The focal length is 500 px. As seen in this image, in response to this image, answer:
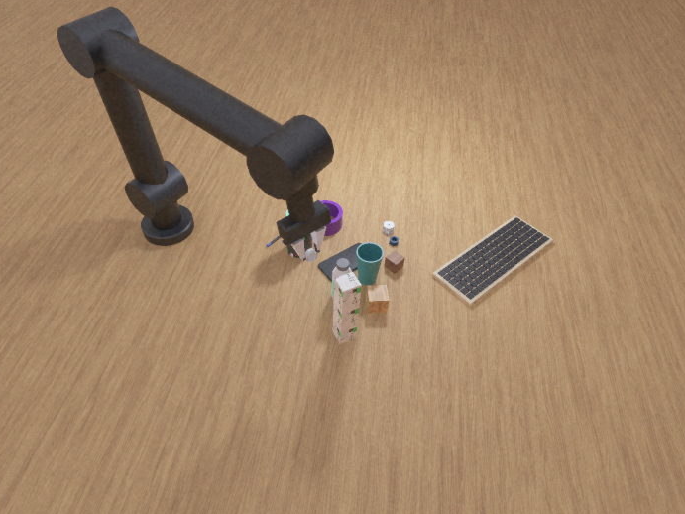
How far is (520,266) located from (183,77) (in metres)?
0.96

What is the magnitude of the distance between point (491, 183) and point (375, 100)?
23.39 inches

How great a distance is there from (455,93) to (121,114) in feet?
4.31

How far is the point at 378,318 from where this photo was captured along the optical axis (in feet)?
4.05

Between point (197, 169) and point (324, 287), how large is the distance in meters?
0.64

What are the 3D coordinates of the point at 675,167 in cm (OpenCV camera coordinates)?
(109.9, -29.7, 169.1)

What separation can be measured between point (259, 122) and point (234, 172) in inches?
29.31

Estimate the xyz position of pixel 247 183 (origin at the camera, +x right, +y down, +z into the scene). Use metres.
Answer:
(-0.302, -0.234, 1.566)

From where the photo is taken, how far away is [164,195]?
4.161ft

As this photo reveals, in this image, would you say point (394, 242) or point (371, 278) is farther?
point (394, 242)

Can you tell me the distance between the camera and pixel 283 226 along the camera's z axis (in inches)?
38.46

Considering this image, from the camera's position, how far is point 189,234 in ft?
4.58

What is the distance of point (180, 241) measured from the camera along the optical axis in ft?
4.52

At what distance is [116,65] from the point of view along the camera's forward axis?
3.226 feet

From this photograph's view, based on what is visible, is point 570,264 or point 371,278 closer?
point 371,278

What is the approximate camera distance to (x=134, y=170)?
1223mm

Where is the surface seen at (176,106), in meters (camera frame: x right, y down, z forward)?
(-0.317, -0.288, 0.941)

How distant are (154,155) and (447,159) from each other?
0.94 metres

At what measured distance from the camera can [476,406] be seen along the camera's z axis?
1.09m

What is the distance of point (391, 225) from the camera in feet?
4.67
